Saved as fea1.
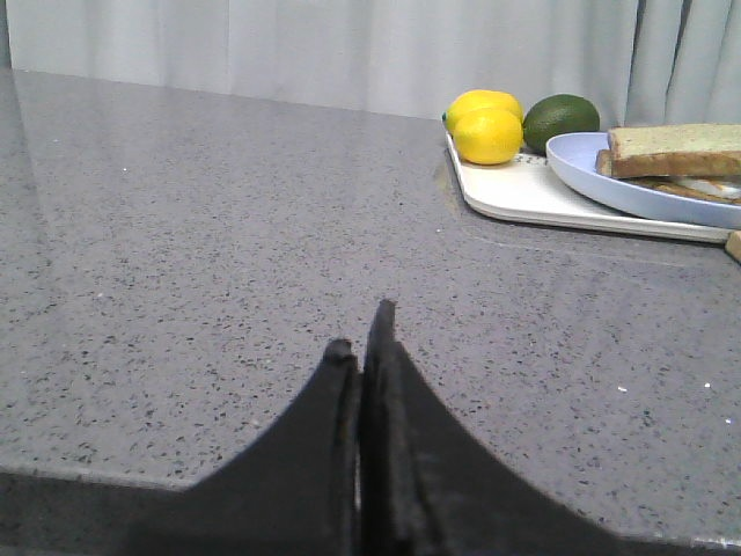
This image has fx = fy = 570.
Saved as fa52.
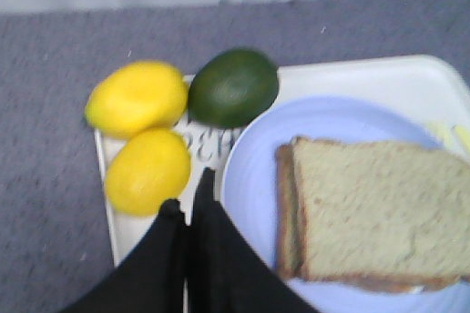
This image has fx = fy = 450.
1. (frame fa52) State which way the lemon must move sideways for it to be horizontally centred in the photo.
Right.
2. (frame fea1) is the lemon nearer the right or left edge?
Right.
